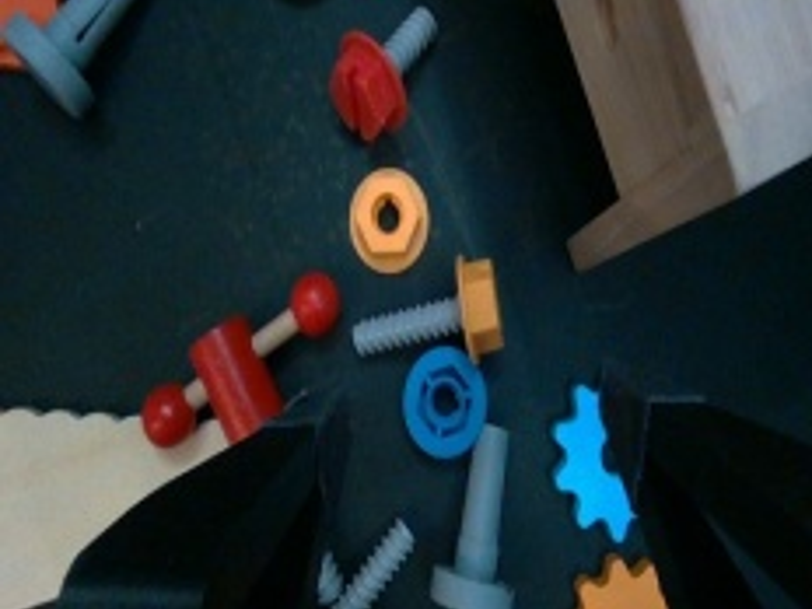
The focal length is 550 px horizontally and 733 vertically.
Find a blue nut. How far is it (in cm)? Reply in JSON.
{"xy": [442, 404], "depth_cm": 23.4}
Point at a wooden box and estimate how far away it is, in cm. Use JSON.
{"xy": [754, 26], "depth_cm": 11.6}
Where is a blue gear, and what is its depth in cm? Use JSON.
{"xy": [586, 463], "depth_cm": 23.3}
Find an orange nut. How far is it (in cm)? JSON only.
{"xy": [390, 222], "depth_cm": 24.1}
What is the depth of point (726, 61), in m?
0.116
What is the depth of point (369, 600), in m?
0.223
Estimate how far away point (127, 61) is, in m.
0.238
